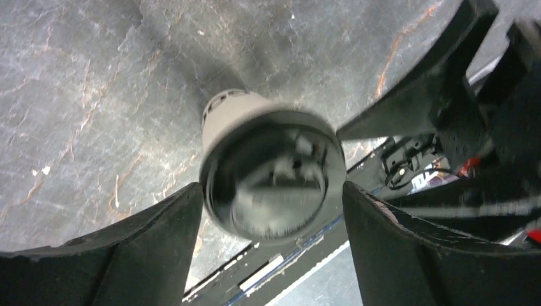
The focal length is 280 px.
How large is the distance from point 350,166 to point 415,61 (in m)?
0.142

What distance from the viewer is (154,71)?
213 millimetres

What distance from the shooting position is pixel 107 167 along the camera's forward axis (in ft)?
0.761

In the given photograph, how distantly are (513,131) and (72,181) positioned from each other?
0.302 meters

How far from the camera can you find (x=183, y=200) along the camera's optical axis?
0.386 feet

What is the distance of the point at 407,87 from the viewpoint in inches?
6.98

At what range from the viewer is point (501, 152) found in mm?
143

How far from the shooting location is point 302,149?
14.9cm

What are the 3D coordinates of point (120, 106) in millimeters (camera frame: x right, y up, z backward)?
(-121, 38, -215)

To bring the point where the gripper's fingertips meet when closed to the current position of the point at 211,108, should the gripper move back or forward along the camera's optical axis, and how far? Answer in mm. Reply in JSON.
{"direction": "forward", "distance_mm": 81}

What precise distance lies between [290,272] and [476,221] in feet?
0.961

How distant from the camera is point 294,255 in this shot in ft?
1.251

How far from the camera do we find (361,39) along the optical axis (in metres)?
0.271

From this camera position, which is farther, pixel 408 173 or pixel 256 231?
pixel 408 173

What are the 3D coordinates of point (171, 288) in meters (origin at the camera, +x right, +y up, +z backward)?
(-0.039, -0.051, -0.103)

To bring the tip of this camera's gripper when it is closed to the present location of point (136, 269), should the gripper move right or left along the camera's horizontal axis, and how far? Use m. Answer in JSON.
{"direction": "left", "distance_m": 0.037}

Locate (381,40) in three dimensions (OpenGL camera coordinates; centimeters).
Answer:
(11.0, 11.6, -28.1)

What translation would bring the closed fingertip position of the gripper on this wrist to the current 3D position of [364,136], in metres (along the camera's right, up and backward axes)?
(0.072, 0.032, -0.065)

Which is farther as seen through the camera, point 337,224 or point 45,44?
point 337,224

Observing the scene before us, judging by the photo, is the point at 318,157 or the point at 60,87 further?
the point at 60,87

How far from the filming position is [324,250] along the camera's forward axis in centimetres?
40.1

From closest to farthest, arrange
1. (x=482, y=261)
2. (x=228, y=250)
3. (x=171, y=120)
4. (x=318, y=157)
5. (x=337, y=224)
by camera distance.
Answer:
(x=482, y=261), (x=318, y=157), (x=171, y=120), (x=228, y=250), (x=337, y=224)

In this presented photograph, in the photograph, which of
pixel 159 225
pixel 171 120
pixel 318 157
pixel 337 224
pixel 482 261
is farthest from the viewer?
pixel 337 224

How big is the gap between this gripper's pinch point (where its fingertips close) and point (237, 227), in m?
0.028

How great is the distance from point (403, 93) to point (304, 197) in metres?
0.095

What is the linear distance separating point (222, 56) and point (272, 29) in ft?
0.160

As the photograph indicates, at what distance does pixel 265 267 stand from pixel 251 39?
28.7cm
